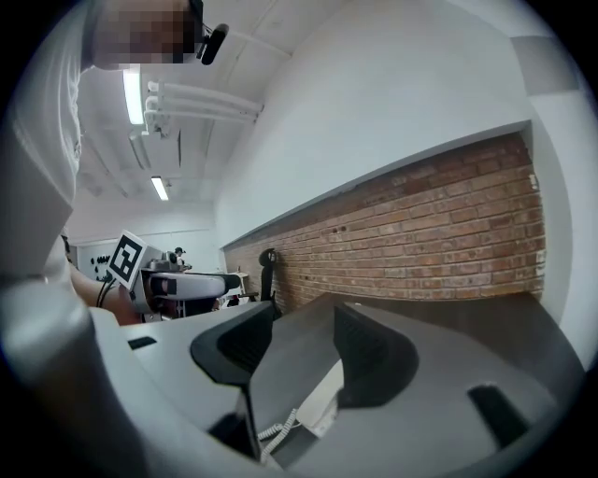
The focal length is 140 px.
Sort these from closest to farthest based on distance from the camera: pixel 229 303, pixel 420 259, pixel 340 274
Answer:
pixel 420 259
pixel 340 274
pixel 229 303

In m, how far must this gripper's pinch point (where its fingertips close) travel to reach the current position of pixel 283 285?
1.51

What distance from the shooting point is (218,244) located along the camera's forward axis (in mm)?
3800

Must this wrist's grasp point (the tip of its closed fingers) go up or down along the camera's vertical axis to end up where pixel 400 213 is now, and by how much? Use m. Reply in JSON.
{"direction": "up", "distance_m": 0.157}

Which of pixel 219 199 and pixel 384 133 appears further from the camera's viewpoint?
pixel 219 199

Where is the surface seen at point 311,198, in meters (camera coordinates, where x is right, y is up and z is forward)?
(0.050, 0.228, 0.878)

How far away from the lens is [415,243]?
1.879ft

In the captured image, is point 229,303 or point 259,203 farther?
point 229,303

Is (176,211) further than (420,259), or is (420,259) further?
(176,211)

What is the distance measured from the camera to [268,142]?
1.22 metres

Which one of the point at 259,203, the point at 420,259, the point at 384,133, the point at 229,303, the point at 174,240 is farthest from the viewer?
the point at 174,240

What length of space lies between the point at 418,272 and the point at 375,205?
407mm

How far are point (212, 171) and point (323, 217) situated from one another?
3072 millimetres

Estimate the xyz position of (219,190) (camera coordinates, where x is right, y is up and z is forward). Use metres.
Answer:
(-2.209, 1.134, 3.272)

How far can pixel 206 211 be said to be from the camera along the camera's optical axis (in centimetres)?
385.2

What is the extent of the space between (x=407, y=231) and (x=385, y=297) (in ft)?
1.28

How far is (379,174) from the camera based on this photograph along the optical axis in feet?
2.00

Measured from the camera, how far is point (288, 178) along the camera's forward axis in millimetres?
1035

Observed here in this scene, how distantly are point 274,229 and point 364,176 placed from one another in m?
1.12

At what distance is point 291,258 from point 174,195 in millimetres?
4187

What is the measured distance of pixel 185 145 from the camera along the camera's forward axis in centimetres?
174.8

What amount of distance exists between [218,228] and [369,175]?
4.15 meters

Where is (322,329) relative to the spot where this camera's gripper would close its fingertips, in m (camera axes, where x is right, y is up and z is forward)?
(0.093, -0.376, 0.456)

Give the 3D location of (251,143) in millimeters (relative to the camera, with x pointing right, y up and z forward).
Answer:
(-655, 1150, 1539)

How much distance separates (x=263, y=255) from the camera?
129.7 cm

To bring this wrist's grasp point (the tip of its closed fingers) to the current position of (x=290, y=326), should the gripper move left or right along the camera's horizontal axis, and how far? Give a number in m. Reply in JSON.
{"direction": "left", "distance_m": 0.061}

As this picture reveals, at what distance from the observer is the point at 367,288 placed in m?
0.78
